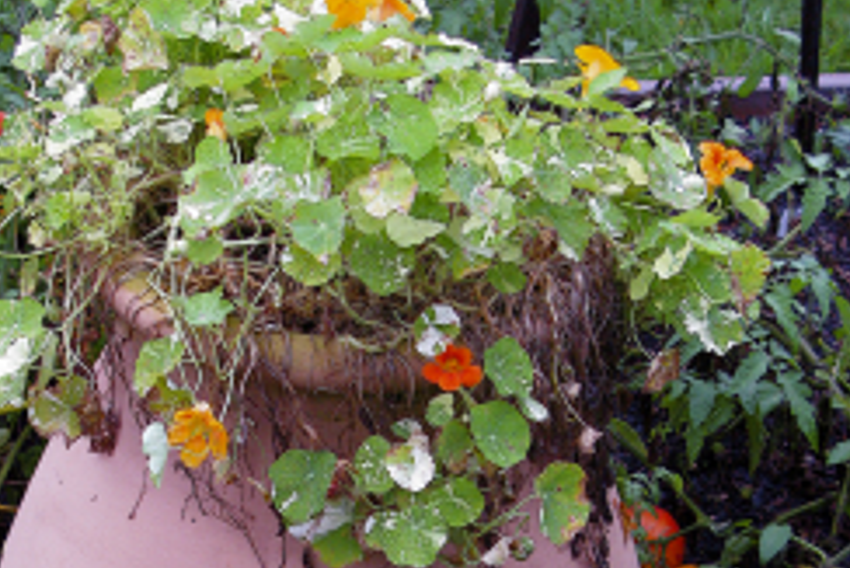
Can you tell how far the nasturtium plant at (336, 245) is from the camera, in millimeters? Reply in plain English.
The nasturtium plant at (336, 245) appears at a camera distance of 1185 mm.
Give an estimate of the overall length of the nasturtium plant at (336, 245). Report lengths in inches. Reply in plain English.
Taking its longest dimension, the nasturtium plant at (336, 245) measures about 17.4 in.
